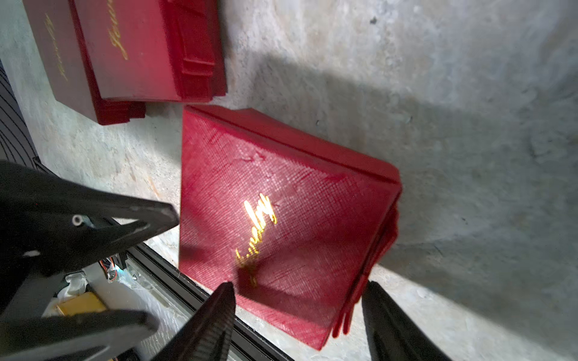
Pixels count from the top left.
Hey, is the hand aimed at the larger red box seen at 290,209 to within about 20 millimetres? Return a boolean.
False
Hey, is the hand aimed at the small red box seen at 153,41 to within about 50 millimetres? Return a boolean.
False
Suppose you drive the end effector forward by 30 millimetres. Would you still come up short of the small red box seen at 153,41? Return a boolean.
True
